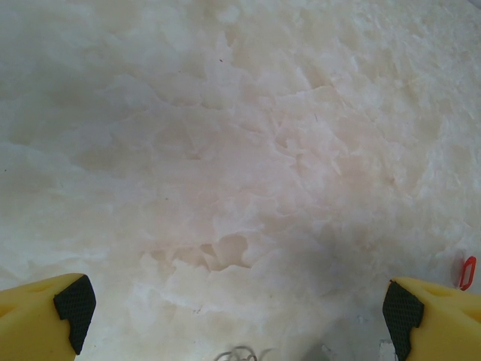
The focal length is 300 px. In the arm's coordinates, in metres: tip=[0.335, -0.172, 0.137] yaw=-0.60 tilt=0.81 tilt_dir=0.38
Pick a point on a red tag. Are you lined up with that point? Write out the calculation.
Red tag: at (467, 273)
Spot straight below the gripper: (145, 263)
Error right in the image ≈ 0.397 m
Error up in the image ≈ -0.026 m
Image right, in the arm's axes = (cos(yaw), sin(yaw)) = (cos(-0.60), sin(-0.60)) = (0.825, -0.565)
Image up, in the arm's axes = (-sin(yaw), cos(yaw)) = (0.565, 0.825)
Move = error right * image right + error up * image up = 0.397 * (0.825, -0.565) + (-0.026) * (0.565, 0.825) = (0.313, -0.246) m
New position = tip + move = (0.335, -0.172) + (0.313, -0.246) = (0.648, -0.418) m
Length of the move = sqrt(0.313^2 + (-0.246)^2) = 0.398 m
Lined up (within 0.02 m)? 0.398 >= 0.02, so no
